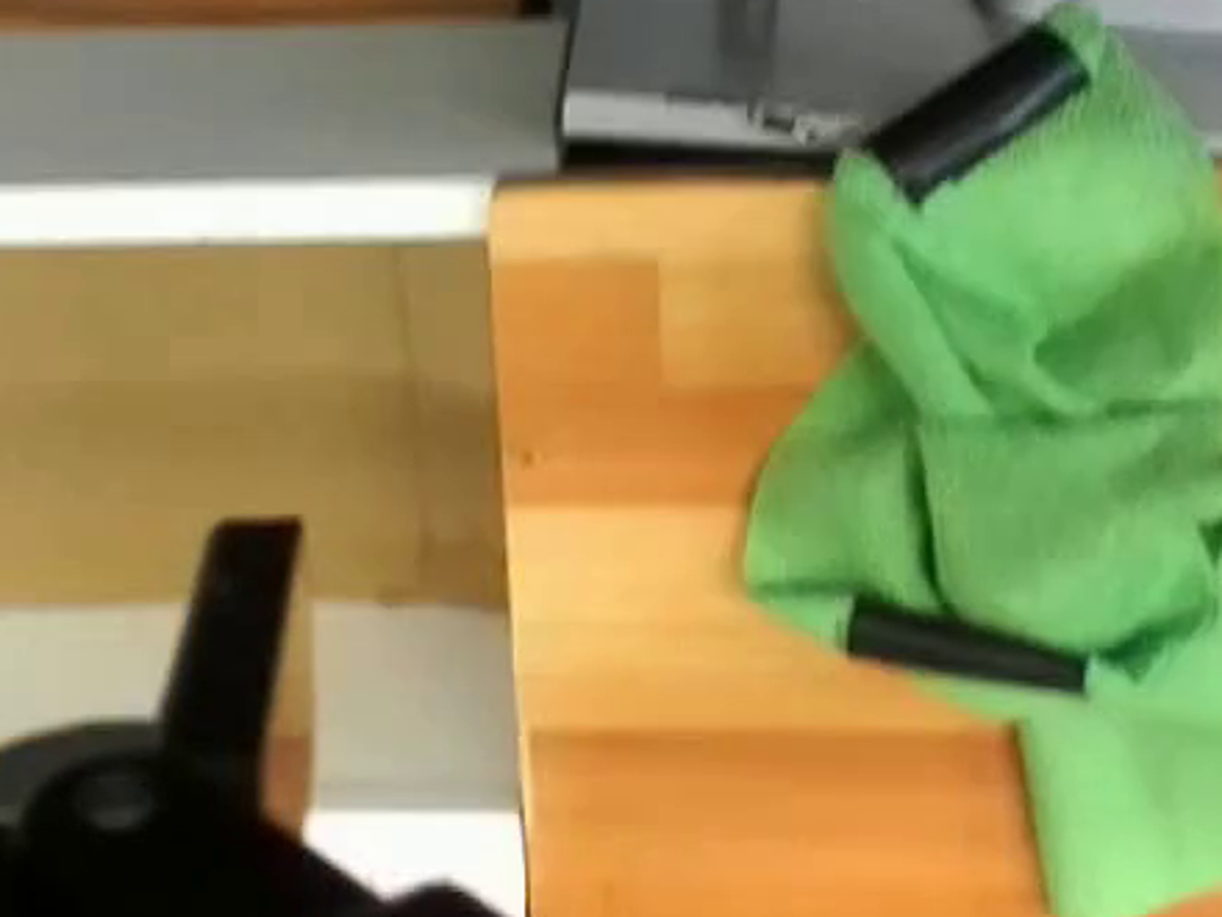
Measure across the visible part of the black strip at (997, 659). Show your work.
Physical span ≈ 5.1 cm
Opposite edges: (847, 625), (1085, 680)
Apparent span = √((1085 − 847)² + (680 − 625)²) = 244 px
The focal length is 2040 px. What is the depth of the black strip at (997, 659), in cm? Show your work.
Distance = focal length × physical span ÷ apparent span = 2040 × 5.1 ÷ 244 = 42.6 cm
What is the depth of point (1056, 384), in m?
0.41
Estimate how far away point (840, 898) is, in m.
0.51
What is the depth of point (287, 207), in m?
0.46
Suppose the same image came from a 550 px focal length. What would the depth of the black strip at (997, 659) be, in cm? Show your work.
Distance = focal length × physical span ÷ apparent span = 550 × 5.1 ÷ 244 = 11.5 cm
